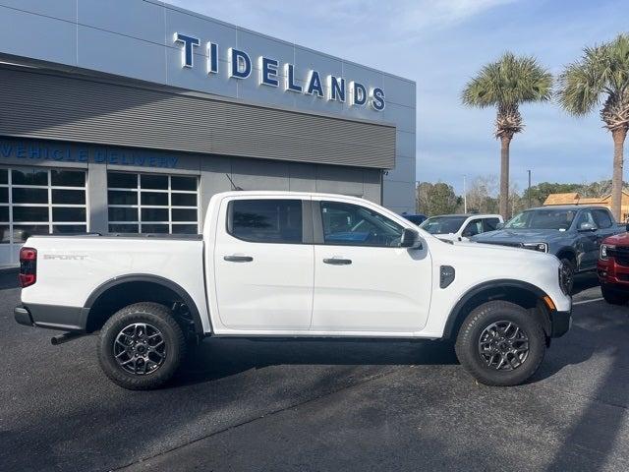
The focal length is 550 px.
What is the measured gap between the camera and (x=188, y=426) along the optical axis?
4367 millimetres

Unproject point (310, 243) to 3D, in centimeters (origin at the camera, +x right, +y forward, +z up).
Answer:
(-4, 529, -7)

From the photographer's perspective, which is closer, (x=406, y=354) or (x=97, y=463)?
(x=97, y=463)

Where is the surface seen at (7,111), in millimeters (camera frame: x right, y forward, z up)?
(-8929, 15883, 3614)

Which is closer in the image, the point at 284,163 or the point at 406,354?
the point at 406,354

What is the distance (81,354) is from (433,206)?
4662 centimetres

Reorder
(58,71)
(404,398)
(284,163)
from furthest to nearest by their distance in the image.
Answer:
(284,163) → (58,71) → (404,398)

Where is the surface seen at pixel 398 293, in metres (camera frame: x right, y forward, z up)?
(0.81, 5.27, -0.55)

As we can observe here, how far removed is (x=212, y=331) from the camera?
5273 mm

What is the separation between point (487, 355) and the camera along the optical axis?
17.3ft

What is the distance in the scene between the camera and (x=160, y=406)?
480cm

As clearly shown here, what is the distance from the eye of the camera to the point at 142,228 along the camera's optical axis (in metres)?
18.9

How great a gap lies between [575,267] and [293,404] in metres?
7.95

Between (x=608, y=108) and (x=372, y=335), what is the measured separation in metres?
19.3

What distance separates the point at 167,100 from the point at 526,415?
17.3 m

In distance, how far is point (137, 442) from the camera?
407 cm

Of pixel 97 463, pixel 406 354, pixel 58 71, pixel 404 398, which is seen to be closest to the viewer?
pixel 97 463

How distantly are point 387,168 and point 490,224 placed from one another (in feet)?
36.7

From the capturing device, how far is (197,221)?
2039 centimetres

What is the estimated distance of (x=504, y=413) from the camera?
4633 mm

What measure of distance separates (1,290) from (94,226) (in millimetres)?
6251

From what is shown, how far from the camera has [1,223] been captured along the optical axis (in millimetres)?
16203
